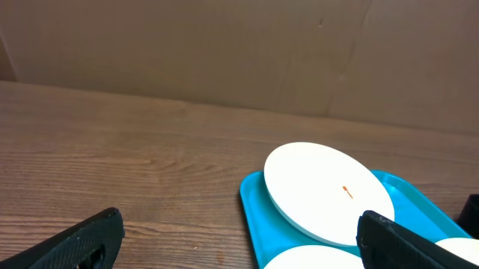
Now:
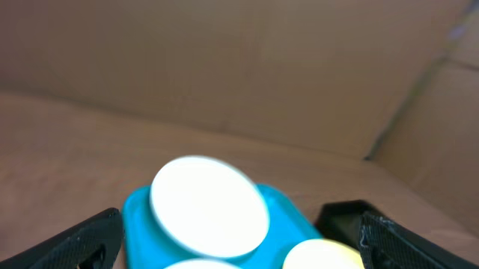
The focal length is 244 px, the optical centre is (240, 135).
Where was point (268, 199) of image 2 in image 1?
[388, 187]
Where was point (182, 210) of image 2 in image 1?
[294, 195]
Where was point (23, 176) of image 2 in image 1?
[161, 162]
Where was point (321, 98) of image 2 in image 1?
[451, 64]
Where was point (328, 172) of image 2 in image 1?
[467, 158]
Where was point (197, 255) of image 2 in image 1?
[318, 240]
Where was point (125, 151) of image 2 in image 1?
[234, 139]
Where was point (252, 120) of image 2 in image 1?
[358, 101]
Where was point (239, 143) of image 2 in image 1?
[344, 127]
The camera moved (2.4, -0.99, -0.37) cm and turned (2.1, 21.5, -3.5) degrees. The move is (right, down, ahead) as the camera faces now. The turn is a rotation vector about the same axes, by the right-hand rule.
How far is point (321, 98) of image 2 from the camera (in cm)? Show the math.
In image 1: (451, 64)
Lens distortion: small
With the camera's turn undone = (451, 64) rotated by (-2.1, -21.5, 3.5) degrees = (327, 95)
Shift in x = 327 - 321 = 6 px, too small to triangulate
Depth: about 77.2 cm
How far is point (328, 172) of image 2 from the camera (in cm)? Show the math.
In image 1: (467, 158)
Lens distortion: small
With the camera's turn undone = (467, 158) rotated by (-2.1, -21.5, 3.5) degrees = (335, 170)
Shift in x = 335 - 328 = 7 px, too small to triangulate
Depth: about 73.8 cm
